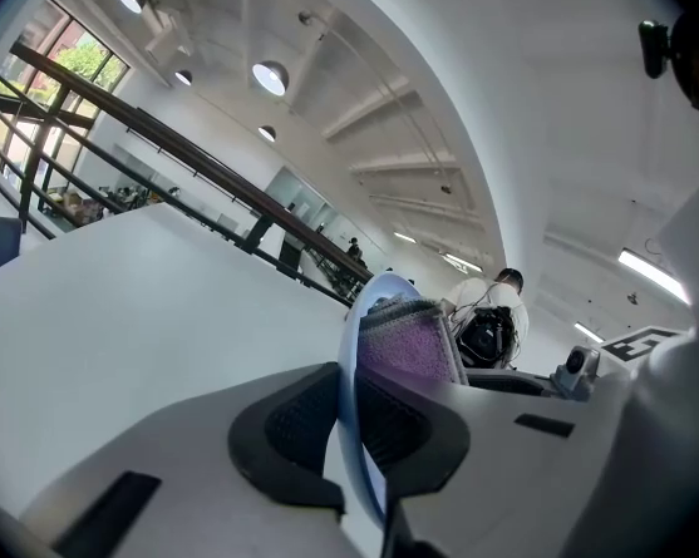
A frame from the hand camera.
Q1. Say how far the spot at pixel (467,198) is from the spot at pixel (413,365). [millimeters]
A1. Best guess: 4371 mm.

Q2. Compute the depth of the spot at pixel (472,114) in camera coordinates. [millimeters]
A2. Depth: 886 mm.

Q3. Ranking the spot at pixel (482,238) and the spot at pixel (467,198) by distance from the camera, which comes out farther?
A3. My answer is the spot at pixel (482,238).

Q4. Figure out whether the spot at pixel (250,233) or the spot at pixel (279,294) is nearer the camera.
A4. The closer one is the spot at pixel (279,294).

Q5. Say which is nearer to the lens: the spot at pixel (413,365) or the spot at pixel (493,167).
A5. the spot at pixel (413,365)

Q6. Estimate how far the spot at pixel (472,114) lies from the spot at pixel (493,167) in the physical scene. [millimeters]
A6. 473 mm

